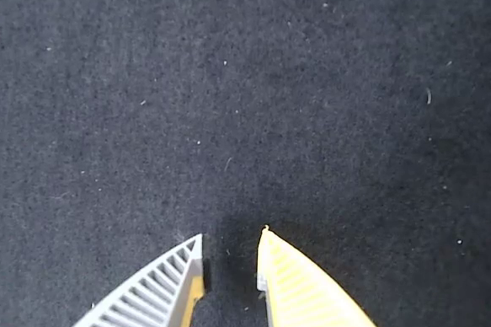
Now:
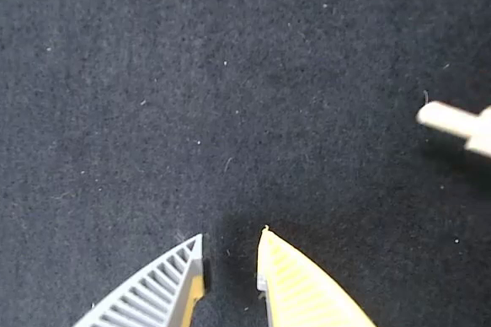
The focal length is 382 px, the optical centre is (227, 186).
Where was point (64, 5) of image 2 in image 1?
[63, 4]
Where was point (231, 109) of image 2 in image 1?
[230, 108]
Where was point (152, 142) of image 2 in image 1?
[152, 141]
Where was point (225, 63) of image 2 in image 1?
[225, 63]
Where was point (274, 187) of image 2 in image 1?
[274, 187]
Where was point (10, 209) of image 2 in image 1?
[10, 209]
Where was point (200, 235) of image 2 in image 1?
[199, 235]
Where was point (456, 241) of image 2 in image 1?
[459, 242]
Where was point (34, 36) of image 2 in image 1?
[34, 36]
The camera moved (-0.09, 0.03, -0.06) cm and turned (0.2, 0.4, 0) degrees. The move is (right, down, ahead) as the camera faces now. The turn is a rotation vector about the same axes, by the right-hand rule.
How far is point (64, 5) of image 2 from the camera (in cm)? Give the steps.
In image 1: (63, 4)
Lens distortion: small
Corrected for the turn = (63, 4) rotated by (-0.2, -0.4, 0) degrees = (60, 5)
Parallax in x = 60 - 64 = -4 px, too small to triangulate
Depth ≈ 14.4 cm
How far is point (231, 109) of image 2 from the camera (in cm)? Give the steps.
In image 1: (230, 108)
Lens distortion: small
Corrected for the turn = (230, 108) rotated by (-0.2, -0.4, 0) degrees = (227, 109)
Parallax in x = 227 - 231 = -4 px, too small to triangulate
Depth ≈ 13.5 cm
